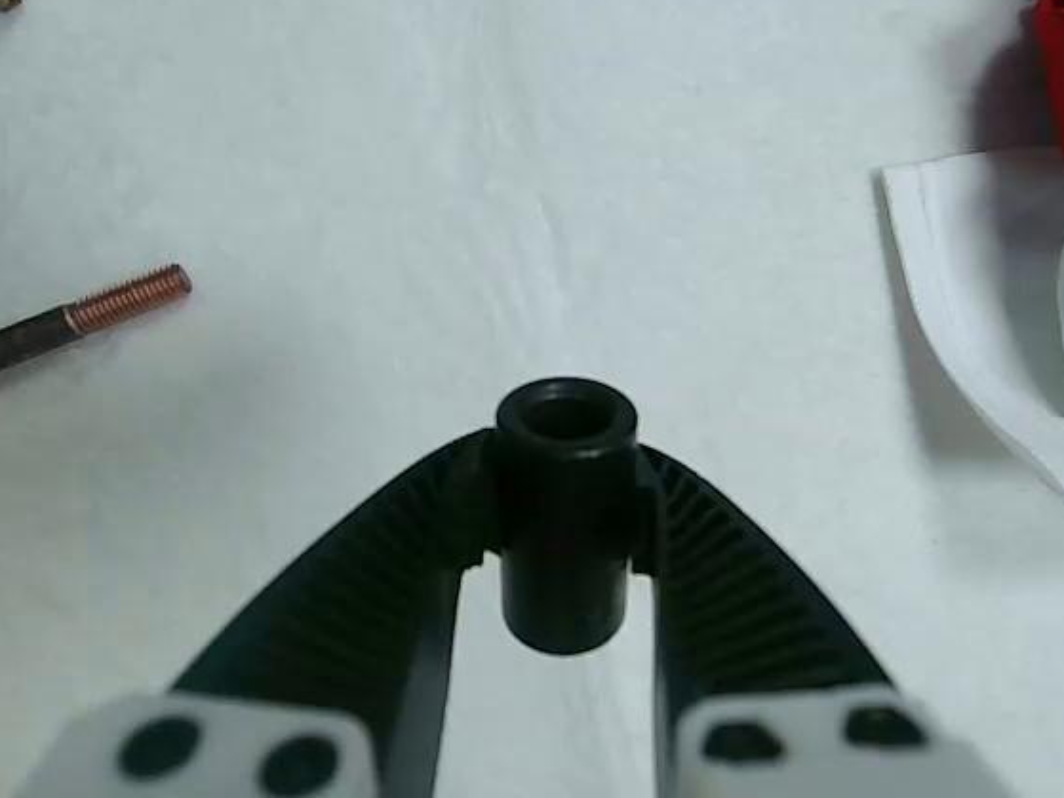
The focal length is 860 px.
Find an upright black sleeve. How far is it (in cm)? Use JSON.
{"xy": [568, 551], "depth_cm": 12.7}
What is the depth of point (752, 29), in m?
0.253
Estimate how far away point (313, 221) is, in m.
0.236
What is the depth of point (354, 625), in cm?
9.1
